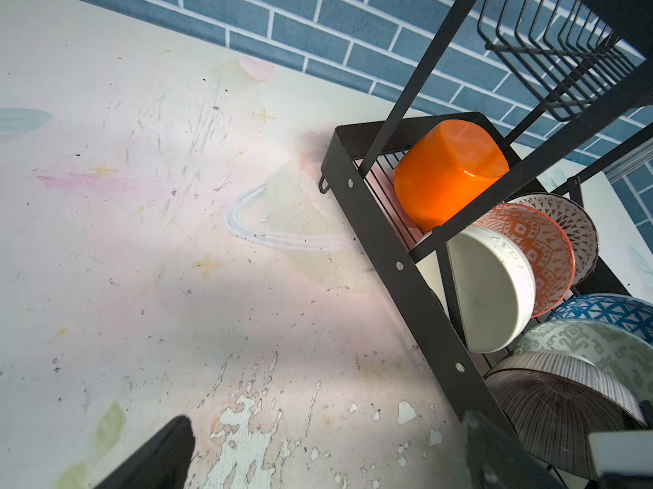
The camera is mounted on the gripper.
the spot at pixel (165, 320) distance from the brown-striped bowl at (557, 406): 349 millimeters
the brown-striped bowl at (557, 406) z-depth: 234 millimeters
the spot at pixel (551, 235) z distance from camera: 256 millimeters
